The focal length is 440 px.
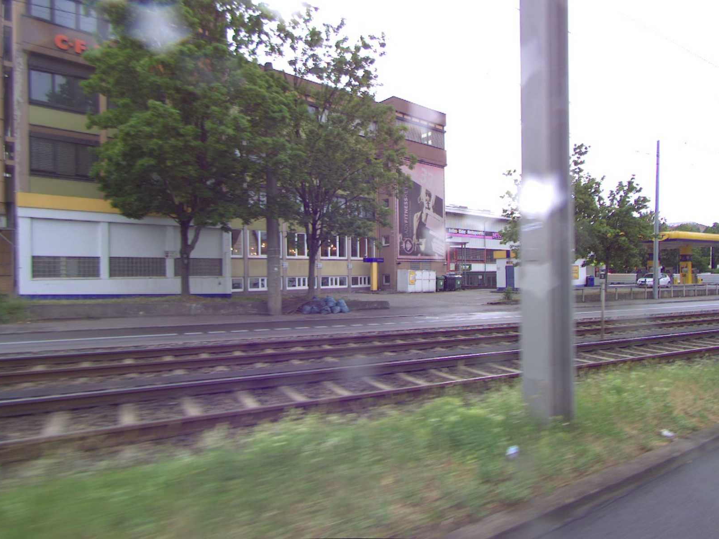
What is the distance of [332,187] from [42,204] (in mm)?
13355

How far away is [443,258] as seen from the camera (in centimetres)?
4238

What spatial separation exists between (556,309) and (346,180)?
50.4 feet

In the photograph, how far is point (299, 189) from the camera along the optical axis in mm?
21928

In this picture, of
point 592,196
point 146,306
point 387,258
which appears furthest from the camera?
point 387,258

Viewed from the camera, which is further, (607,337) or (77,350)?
(607,337)

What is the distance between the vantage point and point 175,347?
8.55 m

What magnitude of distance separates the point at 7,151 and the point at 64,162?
15.9 ft

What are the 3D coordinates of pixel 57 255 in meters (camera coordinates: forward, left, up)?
(20.86, 14.28, 0.64)

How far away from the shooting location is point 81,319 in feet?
52.6

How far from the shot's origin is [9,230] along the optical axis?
22.9 meters

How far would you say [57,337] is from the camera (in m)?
12.0

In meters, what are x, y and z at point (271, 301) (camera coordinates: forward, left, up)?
(19.47, 3.87, -1.37)

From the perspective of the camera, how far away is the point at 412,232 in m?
39.6

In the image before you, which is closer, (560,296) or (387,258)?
(560,296)

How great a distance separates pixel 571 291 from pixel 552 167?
1135 millimetres

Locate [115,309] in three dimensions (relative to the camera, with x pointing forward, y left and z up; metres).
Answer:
(17.15, 9.47, -1.50)

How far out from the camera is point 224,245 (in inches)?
1018

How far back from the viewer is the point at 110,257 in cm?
2223

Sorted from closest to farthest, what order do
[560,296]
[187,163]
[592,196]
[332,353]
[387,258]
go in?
[560,296]
[332,353]
[187,163]
[592,196]
[387,258]

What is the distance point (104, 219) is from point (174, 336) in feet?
43.7

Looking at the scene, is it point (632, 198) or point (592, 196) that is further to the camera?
point (632, 198)

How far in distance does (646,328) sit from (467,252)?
47914mm
